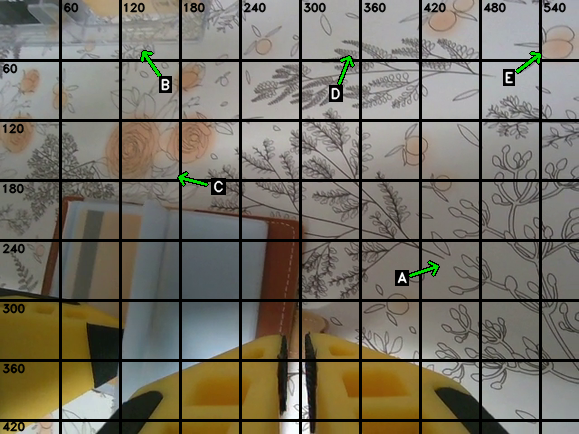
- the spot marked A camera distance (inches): 5.7
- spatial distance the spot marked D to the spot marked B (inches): 5.2
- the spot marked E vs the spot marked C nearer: spot marked E
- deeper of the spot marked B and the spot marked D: spot marked B
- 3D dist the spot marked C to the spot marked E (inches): 7.0
